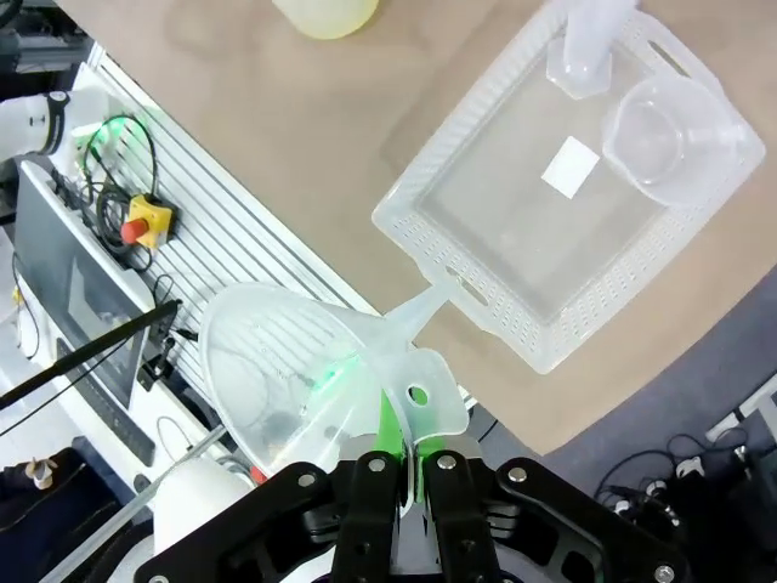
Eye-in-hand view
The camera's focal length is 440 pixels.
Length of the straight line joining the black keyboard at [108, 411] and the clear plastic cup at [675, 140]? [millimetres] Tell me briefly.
Roughly 1280 mm in a straight line.
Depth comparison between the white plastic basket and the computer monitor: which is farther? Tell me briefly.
The computer monitor lies farther out.
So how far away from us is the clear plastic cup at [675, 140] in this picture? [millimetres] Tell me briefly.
Approximately 336 mm.
